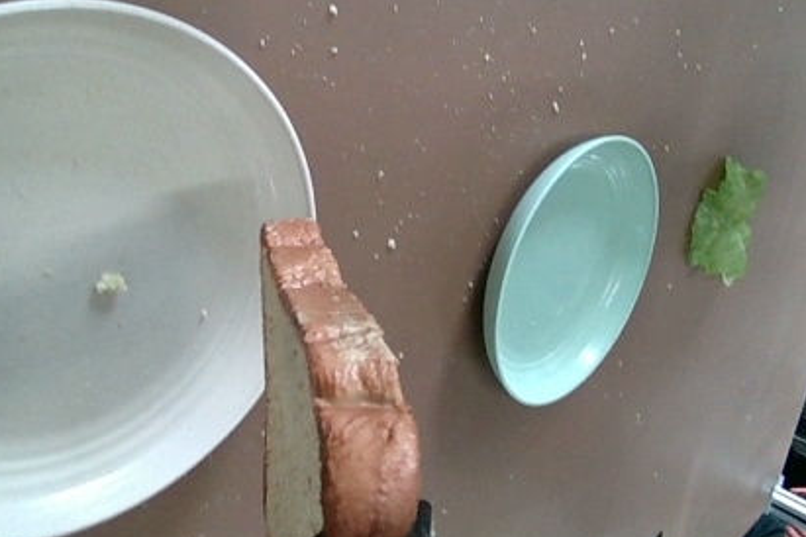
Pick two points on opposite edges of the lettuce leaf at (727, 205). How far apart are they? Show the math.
Real size ≈ 12.1 cm
Opposite edges: (712, 276), (737, 161)
Apparent size = √((737 − 712)² + (276 − 161)²) = 118 px
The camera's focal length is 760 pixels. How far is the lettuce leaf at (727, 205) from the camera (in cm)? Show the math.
Depth = focal length × real size ÷ apparent size = 760 × 12.1 ÷ 118 = 77.9 cm
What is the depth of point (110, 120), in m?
0.27
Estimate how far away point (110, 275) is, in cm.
28.2
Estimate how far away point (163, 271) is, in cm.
29.7
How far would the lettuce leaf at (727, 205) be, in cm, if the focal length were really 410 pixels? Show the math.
Depth = focal length × real size ÷ apparent size = 410 × 12.1 ÷ 118 = 42.0 cm
